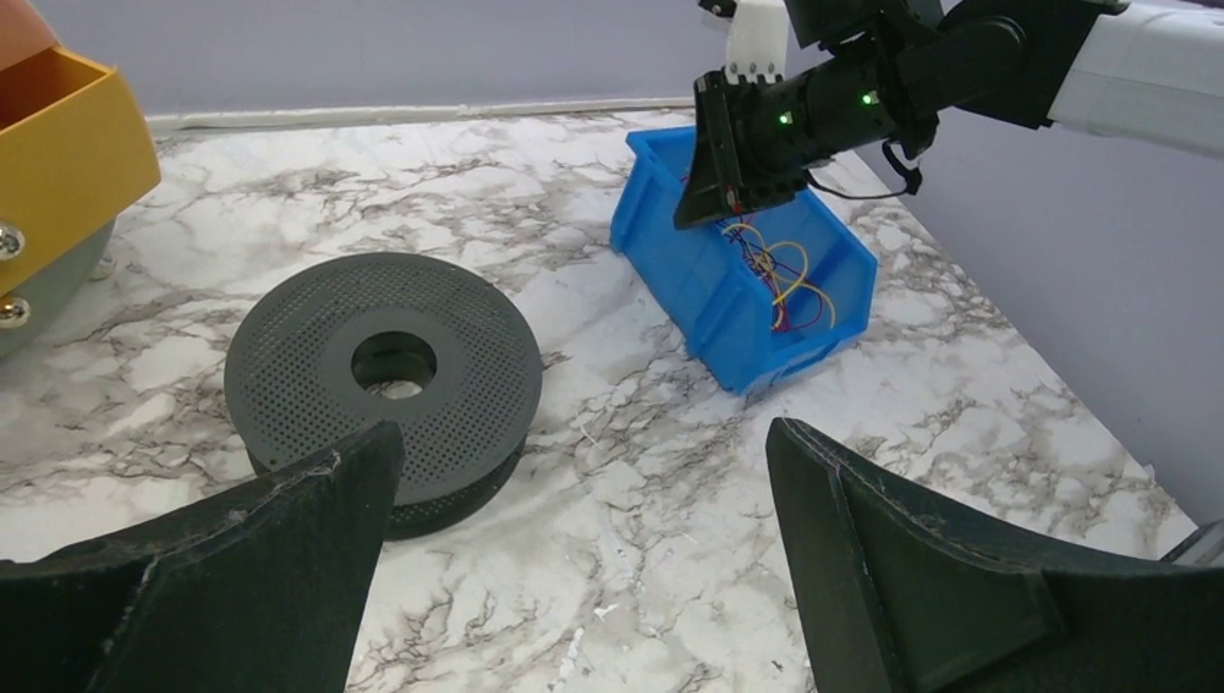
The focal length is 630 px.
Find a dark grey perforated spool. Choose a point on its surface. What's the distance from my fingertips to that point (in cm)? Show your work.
Where the fingertips would meet: pixel (587, 433), depth ~ 14.9 cm
Dark grey perforated spool: pixel (384, 316), depth ~ 43.5 cm
Forward = object depth - fingertip depth = 43.5 - 14.9 = 28.6 cm
Right of the fingertips ~ -15.5 cm
Down from the fingertips ~ -4.5 cm
Straight-line distance = sqrt(forward**2 + right**2 + down**2) = sqrt(28.6**2 + (-15.5)**2 + (-4.5)**2) = 32.8 cm
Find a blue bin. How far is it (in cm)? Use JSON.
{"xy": [716, 299], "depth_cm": 52.1}
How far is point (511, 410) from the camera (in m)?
0.42
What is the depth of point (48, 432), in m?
0.39
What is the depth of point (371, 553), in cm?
12.9
